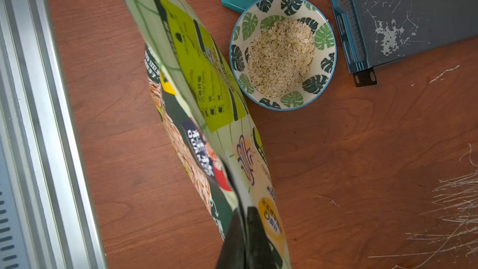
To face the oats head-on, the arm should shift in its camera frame up.
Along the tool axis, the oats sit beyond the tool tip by 207 millimeters.
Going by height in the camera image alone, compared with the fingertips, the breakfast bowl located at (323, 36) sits higher.
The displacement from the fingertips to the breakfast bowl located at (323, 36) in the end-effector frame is 90 millimeters to the right, 49 millimeters up and 193 millimeters forward.
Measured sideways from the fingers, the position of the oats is 40 millimeters to the right.
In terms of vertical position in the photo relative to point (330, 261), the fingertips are further up.
